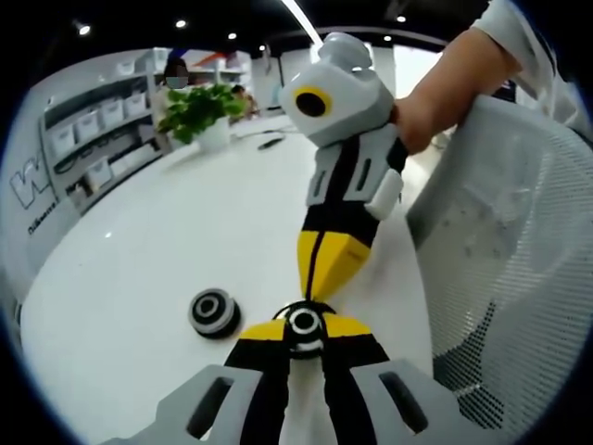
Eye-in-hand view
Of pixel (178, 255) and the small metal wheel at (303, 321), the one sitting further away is pixel (178, 255).
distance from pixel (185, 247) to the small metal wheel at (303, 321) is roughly 19 cm
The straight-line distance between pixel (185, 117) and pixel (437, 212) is 79 cm.
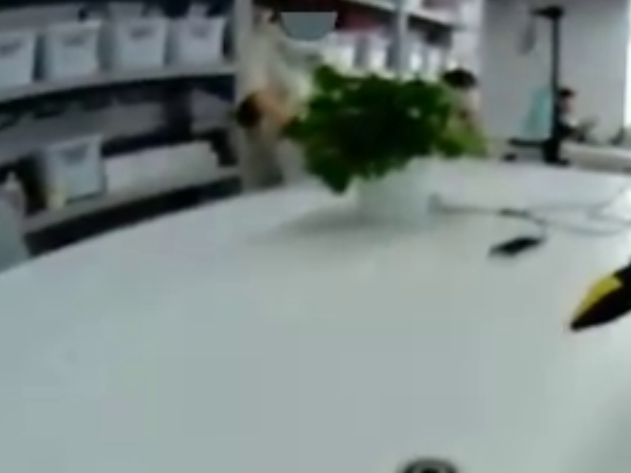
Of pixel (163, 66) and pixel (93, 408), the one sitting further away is pixel (163, 66).
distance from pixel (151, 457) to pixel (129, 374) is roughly 15 cm
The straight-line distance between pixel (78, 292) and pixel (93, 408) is 39 cm.
